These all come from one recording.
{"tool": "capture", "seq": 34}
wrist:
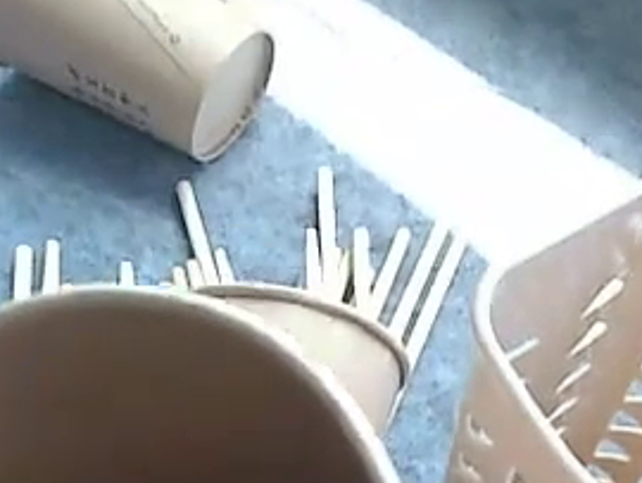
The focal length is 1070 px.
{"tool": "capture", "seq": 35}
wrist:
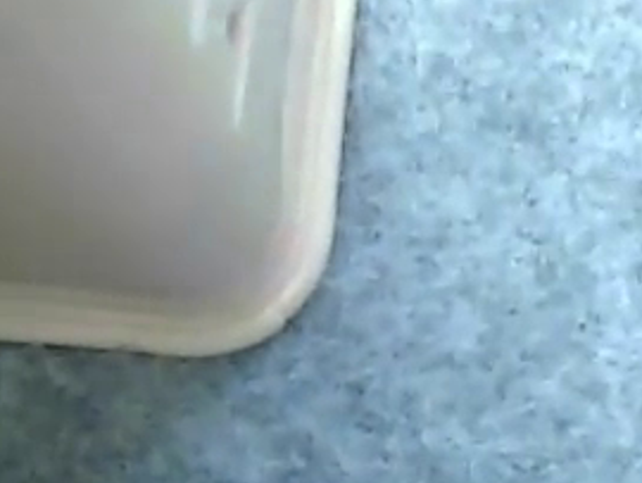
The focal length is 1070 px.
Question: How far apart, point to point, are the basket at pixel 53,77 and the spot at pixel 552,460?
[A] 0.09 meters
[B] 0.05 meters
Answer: [A]

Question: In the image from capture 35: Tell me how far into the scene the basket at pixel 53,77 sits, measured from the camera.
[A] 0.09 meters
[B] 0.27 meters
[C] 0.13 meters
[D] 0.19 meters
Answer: [A]

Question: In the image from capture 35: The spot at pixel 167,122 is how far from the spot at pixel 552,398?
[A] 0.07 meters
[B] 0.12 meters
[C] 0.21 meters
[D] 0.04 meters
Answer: [A]

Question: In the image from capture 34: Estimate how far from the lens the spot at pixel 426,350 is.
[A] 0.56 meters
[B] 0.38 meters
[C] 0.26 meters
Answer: [B]

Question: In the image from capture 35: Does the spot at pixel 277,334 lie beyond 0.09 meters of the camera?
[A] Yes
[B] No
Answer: [A]

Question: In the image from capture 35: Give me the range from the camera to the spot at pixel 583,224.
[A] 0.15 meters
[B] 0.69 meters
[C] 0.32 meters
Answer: [A]

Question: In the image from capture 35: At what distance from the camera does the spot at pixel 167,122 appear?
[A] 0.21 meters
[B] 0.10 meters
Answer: [B]

